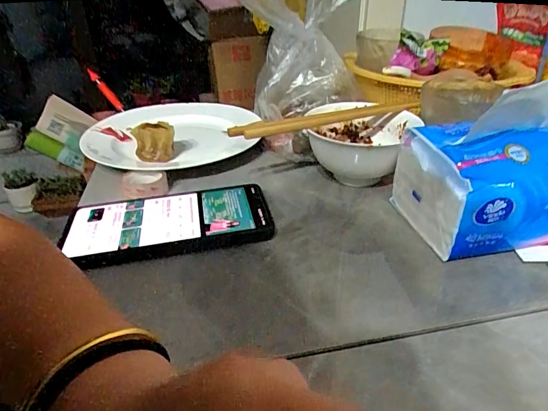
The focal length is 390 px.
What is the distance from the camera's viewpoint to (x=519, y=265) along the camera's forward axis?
0.284 meters

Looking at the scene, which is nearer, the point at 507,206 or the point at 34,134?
the point at 507,206

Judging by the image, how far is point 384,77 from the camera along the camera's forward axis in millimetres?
458

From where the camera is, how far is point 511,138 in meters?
0.277

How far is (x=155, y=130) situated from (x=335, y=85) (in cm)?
19.7

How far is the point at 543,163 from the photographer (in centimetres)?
26.6

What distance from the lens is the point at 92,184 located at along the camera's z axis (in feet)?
1.530

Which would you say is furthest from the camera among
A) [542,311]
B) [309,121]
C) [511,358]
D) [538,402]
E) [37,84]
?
[37,84]

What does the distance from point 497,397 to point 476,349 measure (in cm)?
3.0

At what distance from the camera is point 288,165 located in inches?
17.02

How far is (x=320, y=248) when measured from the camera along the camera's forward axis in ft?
1.028

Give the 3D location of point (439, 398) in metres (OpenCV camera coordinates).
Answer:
(0.087, 0.102, 0.202)

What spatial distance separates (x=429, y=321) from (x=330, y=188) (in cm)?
17.6

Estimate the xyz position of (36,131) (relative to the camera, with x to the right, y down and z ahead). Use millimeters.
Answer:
(-776, -242, 1319)

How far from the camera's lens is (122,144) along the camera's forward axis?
0.456 meters

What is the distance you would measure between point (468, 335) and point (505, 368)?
1.03 inches

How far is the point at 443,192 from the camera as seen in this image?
28.2 cm

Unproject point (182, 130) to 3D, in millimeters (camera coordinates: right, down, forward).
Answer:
(-132, -109, 571)

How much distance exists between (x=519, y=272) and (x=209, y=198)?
0.255 meters

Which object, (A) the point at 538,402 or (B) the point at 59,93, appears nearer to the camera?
(A) the point at 538,402

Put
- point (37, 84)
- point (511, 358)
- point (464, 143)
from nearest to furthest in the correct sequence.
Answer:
point (511, 358) → point (464, 143) → point (37, 84)

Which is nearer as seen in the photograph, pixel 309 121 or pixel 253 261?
pixel 253 261

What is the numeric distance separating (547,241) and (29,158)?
178.9 cm
